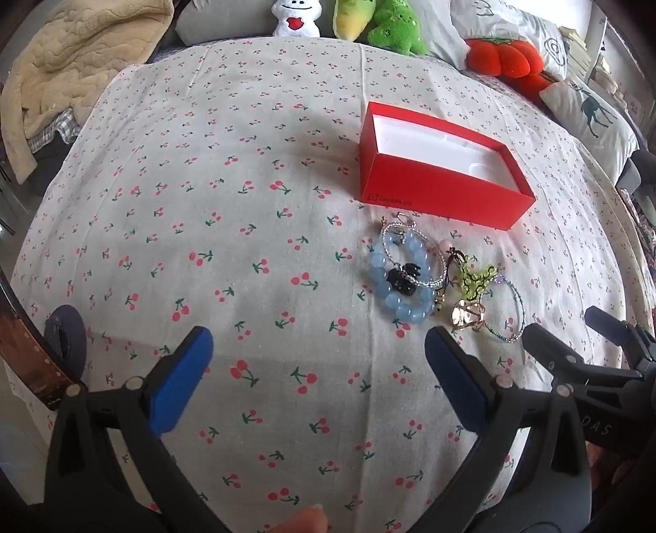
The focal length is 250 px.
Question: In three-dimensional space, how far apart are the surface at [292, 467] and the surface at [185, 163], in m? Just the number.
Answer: 0.273

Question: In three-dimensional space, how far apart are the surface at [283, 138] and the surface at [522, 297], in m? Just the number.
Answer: 0.290

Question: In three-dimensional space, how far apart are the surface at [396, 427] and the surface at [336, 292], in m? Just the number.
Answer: 0.099

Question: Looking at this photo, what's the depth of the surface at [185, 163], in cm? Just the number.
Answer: 22.1

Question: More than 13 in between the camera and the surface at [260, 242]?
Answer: Nope

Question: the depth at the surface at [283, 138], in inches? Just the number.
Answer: 9.6

